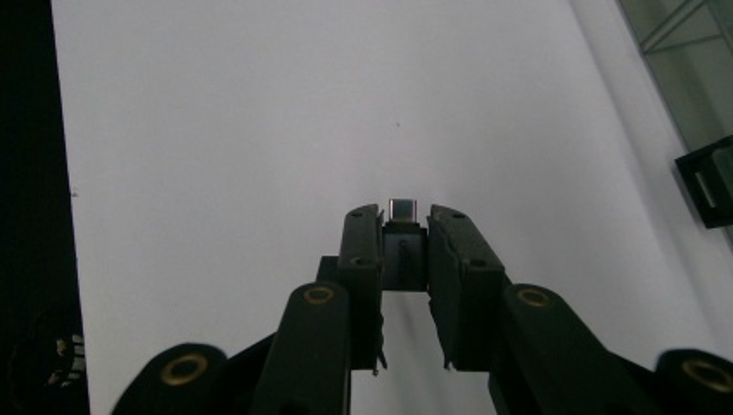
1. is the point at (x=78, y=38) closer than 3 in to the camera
no
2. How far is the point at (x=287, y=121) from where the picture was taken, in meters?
Looks like 0.150 m.
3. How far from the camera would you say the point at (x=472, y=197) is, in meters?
Depth: 0.141 m.
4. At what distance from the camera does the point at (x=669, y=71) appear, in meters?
It's about 0.144 m away.
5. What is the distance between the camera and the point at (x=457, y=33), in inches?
It's 6.1 in away.
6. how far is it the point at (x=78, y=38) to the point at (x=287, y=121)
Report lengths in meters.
About 0.103 m.
